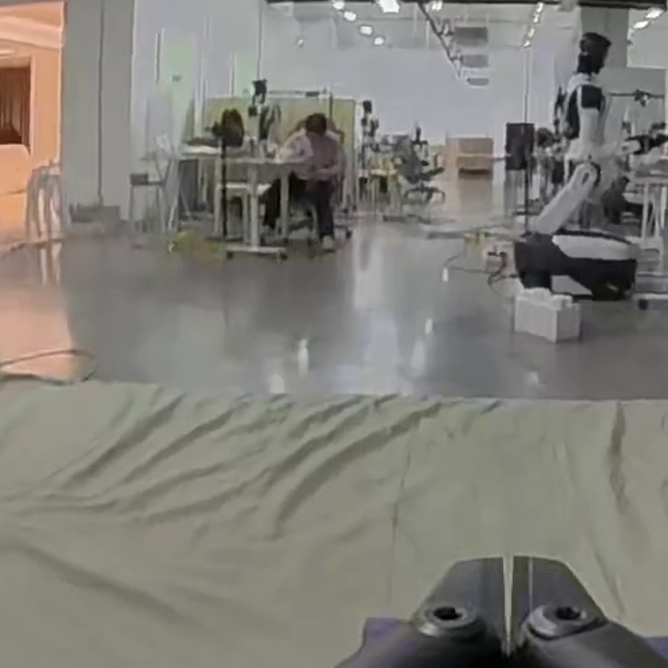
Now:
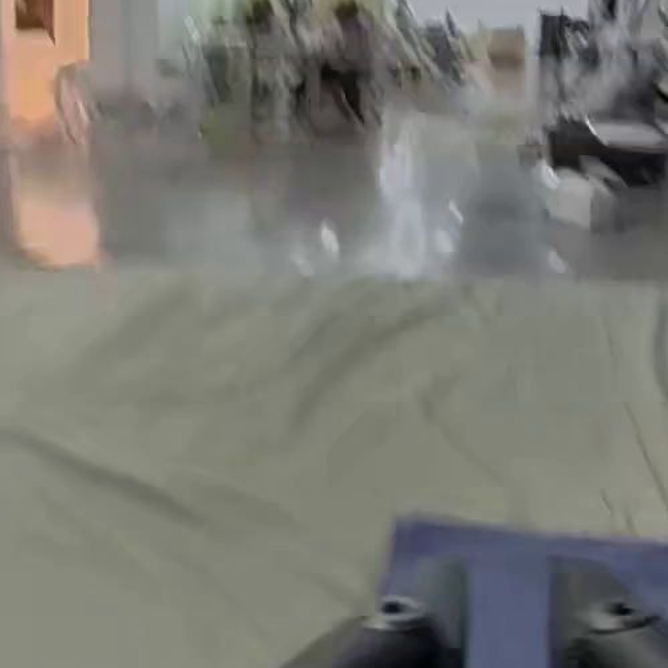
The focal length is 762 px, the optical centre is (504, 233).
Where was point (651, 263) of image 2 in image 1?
[616, 373]
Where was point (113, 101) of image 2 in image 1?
[86, 210]
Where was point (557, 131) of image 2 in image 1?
[524, 244]
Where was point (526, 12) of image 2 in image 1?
[493, 123]
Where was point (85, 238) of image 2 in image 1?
[59, 352]
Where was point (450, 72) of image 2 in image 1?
[418, 185]
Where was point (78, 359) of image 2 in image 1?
[67, 472]
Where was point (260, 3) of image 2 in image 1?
[230, 115]
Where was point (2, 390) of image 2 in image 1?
out of view
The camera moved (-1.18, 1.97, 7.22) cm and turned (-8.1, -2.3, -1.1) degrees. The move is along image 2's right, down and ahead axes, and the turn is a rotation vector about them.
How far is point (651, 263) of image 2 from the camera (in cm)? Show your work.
In image 1: (616, 373)
Lens distortion: small
Corrected for the turn = (616, 373) rotated by (8.1, 2.3, 1.1) degrees = (644, 267)
Shift in x = 644 − 651 = -7 px, too small to triangulate
Depth by eye ≈ 294.4 cm
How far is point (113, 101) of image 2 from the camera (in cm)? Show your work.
In image 1: (86, 210)
Lens distortion: too large to triangulate
Depth by eye ≈ 647.8 cm
